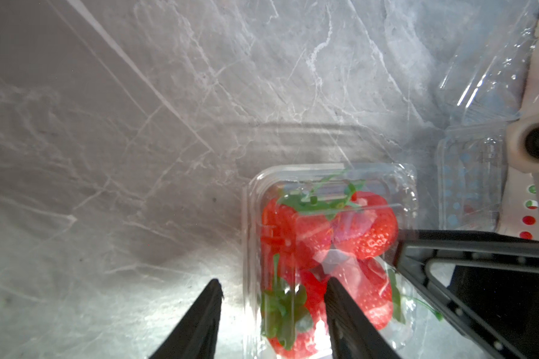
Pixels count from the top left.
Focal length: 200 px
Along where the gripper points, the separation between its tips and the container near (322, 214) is 0.8 in.
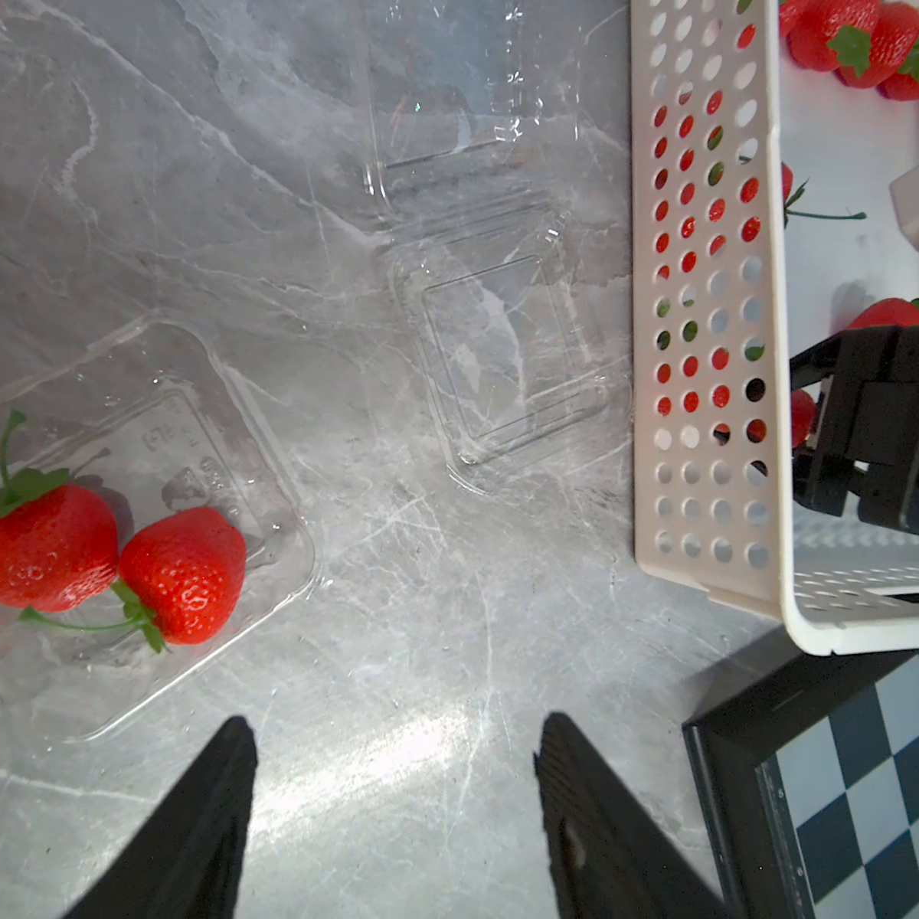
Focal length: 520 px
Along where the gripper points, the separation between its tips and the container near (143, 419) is 4.6 in.
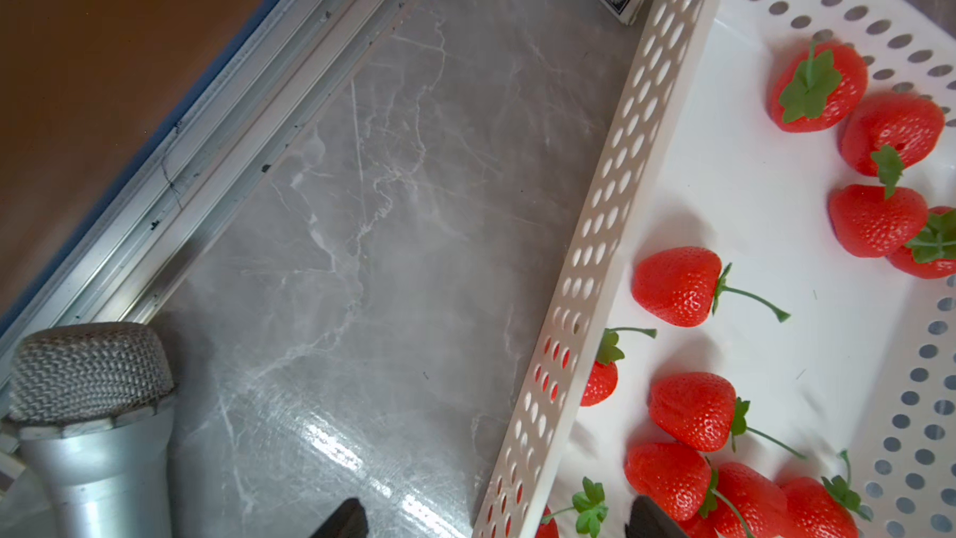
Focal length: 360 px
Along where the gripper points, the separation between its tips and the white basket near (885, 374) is 5.7 in.
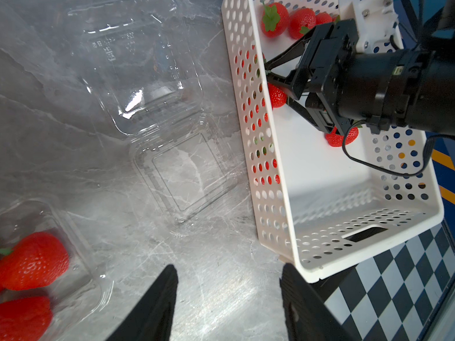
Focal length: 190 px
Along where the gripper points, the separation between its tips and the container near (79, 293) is 1.8 in.
